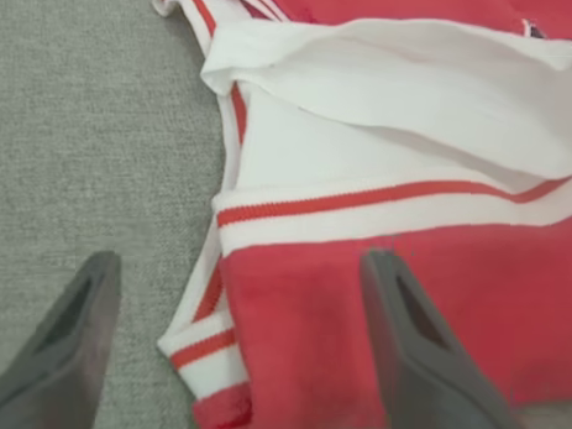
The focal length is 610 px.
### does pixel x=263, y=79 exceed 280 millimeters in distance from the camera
no

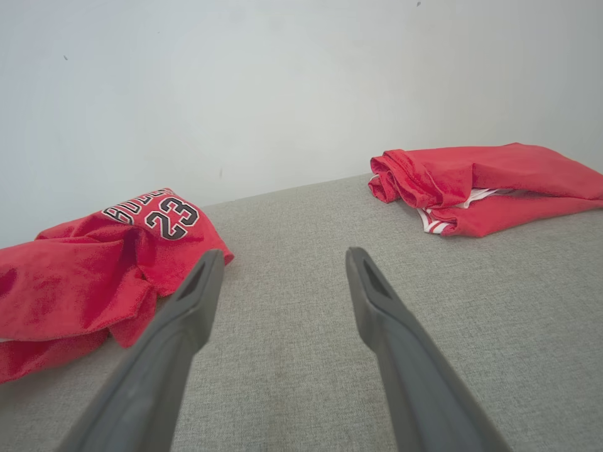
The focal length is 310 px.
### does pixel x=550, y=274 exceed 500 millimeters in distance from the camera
no

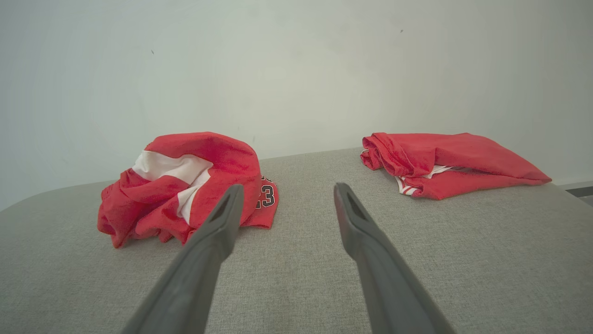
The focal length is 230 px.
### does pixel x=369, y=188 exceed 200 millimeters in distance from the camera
yes

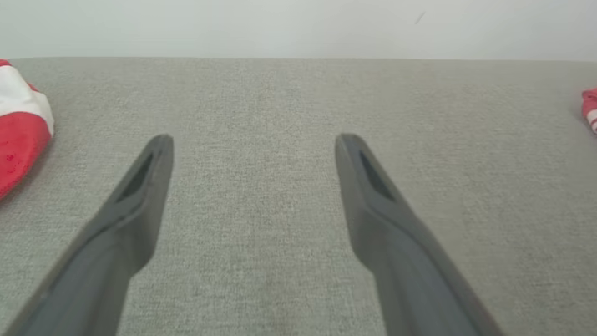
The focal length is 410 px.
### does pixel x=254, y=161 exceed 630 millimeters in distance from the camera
no

